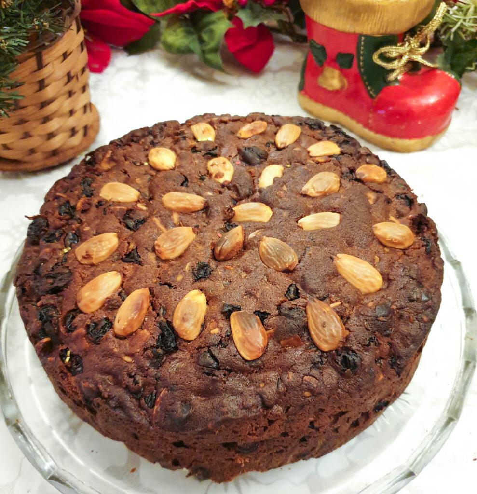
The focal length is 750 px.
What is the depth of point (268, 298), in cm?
35.2
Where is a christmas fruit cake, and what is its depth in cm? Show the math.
Position in the image: (231, 291)
Endpoints: (21, 300), (442, 276)
Apparent size = sqrt((442 - 21)^2 + (300 - 276)^2) = 422 px
True size ≈ 20.0 cm
Depth = focal length * true size / apparent size = 750 * 20.0 / 422 = 35.5 cm
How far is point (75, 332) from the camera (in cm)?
34.8
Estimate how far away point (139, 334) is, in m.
0.346
